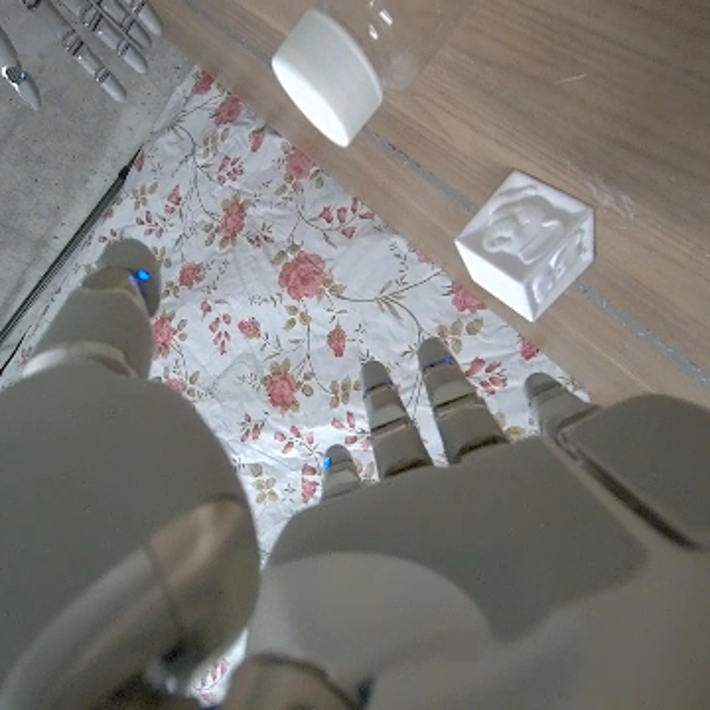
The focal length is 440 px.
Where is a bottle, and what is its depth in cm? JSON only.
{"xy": [361, 46], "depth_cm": 13.6}
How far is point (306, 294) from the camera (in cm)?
72.6
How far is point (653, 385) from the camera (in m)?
0.364
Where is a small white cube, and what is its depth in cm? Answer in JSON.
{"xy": [527, 239], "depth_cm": 25.3}
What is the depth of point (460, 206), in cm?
38.3
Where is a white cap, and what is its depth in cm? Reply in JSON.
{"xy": [322, 66], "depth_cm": 13.8}
